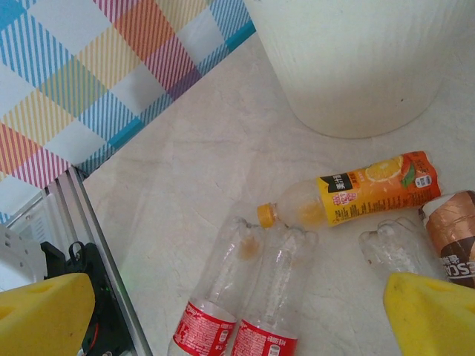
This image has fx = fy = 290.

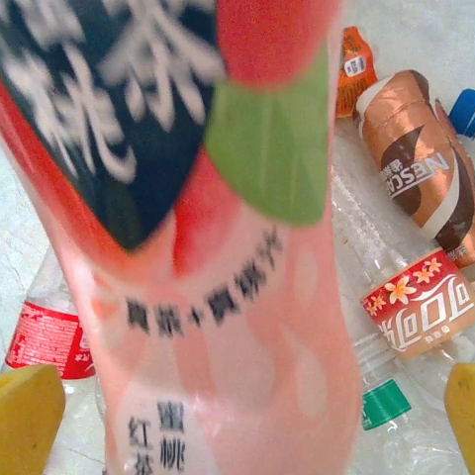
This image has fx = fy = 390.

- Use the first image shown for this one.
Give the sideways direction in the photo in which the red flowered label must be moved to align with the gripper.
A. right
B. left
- A
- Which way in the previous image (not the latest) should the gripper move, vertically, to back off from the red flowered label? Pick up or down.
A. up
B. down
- A
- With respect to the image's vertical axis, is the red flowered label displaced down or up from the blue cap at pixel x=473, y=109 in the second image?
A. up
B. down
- B
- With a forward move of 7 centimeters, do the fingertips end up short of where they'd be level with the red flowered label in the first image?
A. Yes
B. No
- A
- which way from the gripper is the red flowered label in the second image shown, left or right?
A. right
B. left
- A
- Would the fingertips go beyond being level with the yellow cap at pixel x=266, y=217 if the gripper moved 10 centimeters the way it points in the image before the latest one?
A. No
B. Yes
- A
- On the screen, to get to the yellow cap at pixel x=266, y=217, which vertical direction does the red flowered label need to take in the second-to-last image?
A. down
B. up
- B
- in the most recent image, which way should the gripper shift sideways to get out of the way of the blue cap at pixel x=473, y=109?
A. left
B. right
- A
